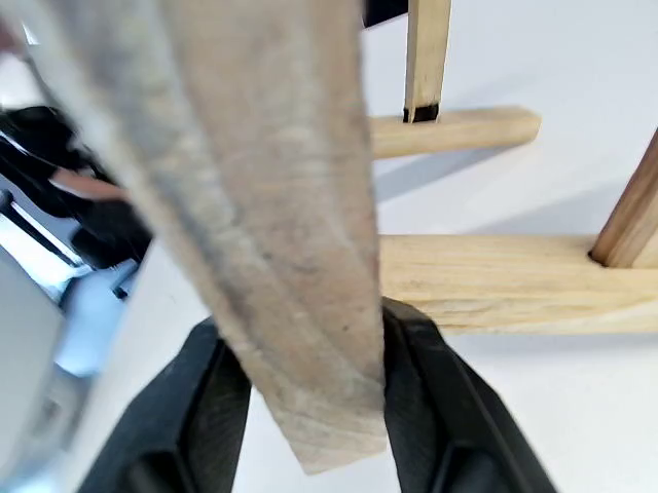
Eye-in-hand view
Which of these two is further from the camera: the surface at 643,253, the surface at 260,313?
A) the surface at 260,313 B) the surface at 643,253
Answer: B
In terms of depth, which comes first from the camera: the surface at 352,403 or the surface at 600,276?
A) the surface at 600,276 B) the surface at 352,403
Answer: B
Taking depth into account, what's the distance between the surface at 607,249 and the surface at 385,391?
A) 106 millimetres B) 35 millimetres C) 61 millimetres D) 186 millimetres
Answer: A
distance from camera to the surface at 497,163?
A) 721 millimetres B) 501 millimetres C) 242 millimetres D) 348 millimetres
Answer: C
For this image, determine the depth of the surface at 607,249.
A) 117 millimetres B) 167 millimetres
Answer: A
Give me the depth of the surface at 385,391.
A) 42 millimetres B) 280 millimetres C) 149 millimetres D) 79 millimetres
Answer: D
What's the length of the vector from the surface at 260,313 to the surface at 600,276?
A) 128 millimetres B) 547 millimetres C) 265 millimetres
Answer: A
